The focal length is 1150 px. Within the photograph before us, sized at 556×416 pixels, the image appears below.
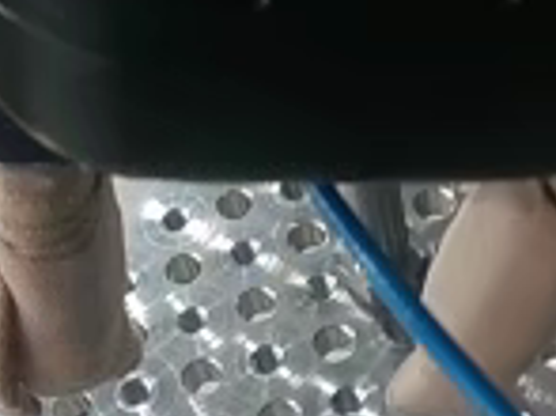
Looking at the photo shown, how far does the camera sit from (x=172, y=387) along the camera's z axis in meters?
0.236

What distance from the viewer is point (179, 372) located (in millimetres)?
239

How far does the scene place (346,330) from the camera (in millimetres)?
238

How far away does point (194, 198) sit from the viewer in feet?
0.873

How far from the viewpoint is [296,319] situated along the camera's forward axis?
0.241 meters

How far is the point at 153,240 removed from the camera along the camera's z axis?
26.1cm

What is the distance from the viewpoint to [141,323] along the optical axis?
0.812ft

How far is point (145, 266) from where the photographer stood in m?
0.257
